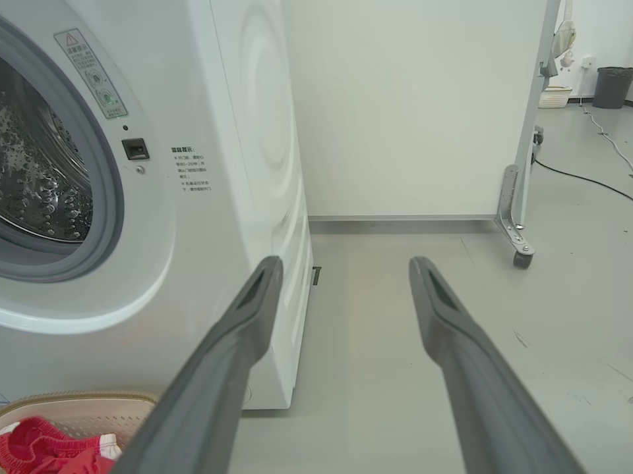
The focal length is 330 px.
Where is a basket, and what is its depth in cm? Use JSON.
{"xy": [88, 413], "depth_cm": 44.9}
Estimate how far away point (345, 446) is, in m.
0.496
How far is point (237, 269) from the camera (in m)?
0.370
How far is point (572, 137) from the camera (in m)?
1.769
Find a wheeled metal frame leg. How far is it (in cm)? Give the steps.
Location: (525, 251)
Edges: (503, 177), (520, 267)
Size in the image = sqrt((520 - 503)^2 + (267 - 177)^2) = 92 px
Real size: about 25.0 cm
Depth = focal length * real size / size in the image = 330 * 25.0 / 92 = 89.7 cm
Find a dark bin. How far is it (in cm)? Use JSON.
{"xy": [615, 78], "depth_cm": 224.4}
